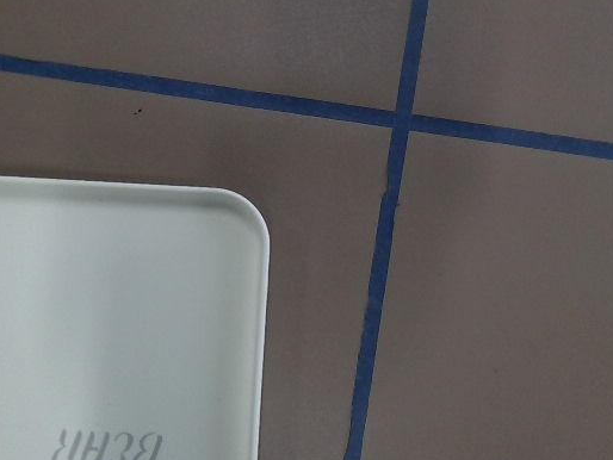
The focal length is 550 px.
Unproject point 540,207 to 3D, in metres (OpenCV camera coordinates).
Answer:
(0.144, -0.014, 0.340)

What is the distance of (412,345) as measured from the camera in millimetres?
337

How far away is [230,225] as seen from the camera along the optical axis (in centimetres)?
33.4

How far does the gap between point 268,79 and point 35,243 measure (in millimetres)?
174

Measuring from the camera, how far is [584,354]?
33.9 cm

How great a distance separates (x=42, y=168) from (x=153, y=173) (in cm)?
6.7

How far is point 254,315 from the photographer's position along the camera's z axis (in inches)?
13.12

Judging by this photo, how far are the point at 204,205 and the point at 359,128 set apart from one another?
4.16 inches

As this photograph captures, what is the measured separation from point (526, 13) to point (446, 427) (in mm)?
259

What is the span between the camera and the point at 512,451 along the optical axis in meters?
0.34

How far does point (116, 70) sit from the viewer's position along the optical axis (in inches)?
13.26

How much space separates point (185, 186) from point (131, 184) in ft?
0.10

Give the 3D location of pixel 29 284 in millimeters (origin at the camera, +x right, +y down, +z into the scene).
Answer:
(-168, 33, 333)

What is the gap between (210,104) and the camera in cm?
33.8

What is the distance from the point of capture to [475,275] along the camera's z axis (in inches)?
13.33

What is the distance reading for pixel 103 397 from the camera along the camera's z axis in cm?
33.2

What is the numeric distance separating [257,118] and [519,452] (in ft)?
0.85

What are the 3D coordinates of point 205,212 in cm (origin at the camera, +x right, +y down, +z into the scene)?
(-6.1, -1.0, 33.4)
